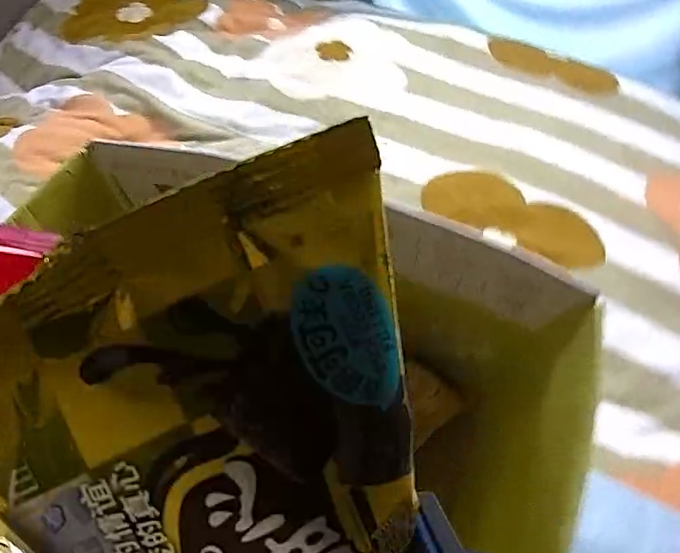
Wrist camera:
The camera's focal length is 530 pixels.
Report the depth value at the desk at x=638, y=542.
a: 26.3 centimetres
b: 104.3 centimetres
c: 52.4 centimetres
d: 13.2 centimetres
a: 26.3 centimetres
How far does the camera sit from the gold bag at x=192, y=405?
a: 2.0 centimetres
b: 7.0 centimetres
c: 3.8 centimetres
b: 7.0 centimetres
How far apart are the desk at x=638, y=542 and the gold bag at x=192, y=405 in real space, point to point?
a: 72.0 centimetres
b: 48.1 centimetres
c: 32.1 centimetres
d: 21.4 centimetres
c: 32.1 centimetres
the depth at pixel x=154, y=98?
a: 48.4 centimetres
b: 15.5 centimetres
c: 27.4 centimetres
d: 85.6 centimetres
d: 85.6 centimetres
what is distance of pixel x=548, y=313 to the camera
a: 23.4 centimetres
b: 12.2 centimetres
c: 6.4 centimetres
d: 44.8 centimetres
a: 23.4 centimetres
Which has the lower depth value, pixel x=278, y=481 or pixel x=642, y=280?
a: pixel x=278, y=481
b: pixel x=642, y=280
a: pixel x=278, y=481
What depth does the camera see pixel x=588, y=81 at?
a: 44.0 centimetres
b: 89.2 centimetres
b: 89.2 centimetres
